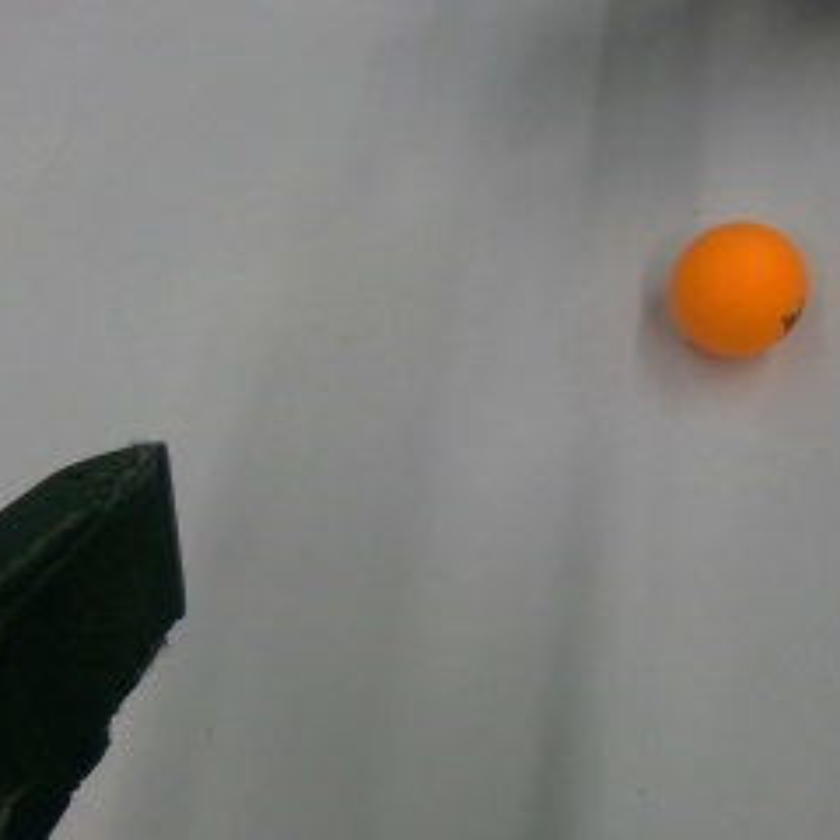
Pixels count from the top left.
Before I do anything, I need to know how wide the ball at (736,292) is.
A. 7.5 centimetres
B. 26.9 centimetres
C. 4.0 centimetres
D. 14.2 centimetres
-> C
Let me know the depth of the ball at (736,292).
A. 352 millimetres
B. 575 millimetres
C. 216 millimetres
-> C
